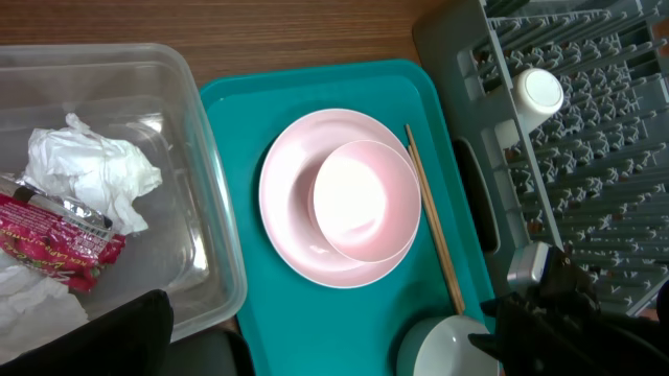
Could you estimate how far the pink bowl near (366, 186) is from the fingertips of the gripper? [inches] Digits only.
11.3
fingertips to the red wrapper near (61, 245) under 14 in? Yes or no?
Yes
How far does the hand have to reach forward to get level with the pink plate near (336, 126)? [inches] Digits only.
11.3
